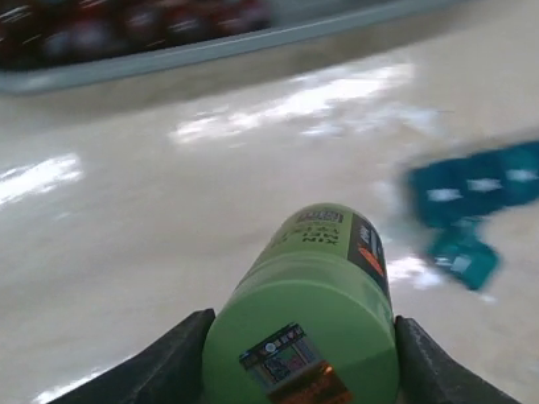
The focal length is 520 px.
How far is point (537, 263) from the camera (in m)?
0.35
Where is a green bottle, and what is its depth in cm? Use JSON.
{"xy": [301, 374], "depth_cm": 12.6}
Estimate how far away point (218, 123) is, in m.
0.29
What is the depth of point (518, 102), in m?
0.34
